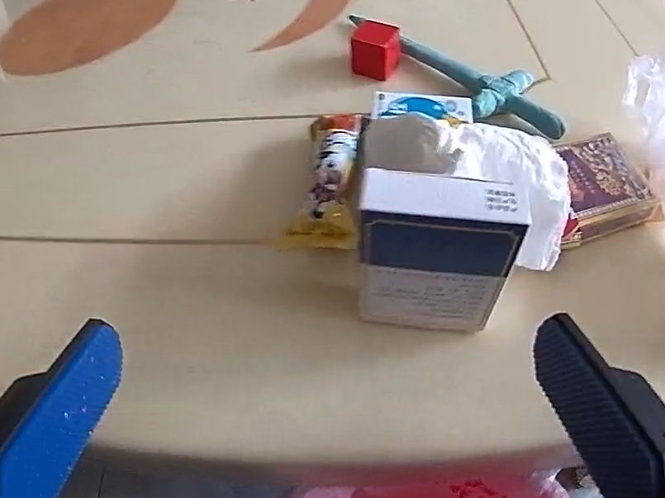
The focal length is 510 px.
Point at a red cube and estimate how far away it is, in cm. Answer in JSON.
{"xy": [373, 47], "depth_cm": 33.9}
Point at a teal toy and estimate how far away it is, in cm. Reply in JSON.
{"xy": [488, 78], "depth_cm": 33.0}
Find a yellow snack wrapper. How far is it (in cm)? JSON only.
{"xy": [330, 182], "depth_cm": 25.2}
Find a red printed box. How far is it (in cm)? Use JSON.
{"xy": [606, 182], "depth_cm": 25.8}
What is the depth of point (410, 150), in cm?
21.4
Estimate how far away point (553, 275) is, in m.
0.246
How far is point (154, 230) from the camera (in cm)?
27.9
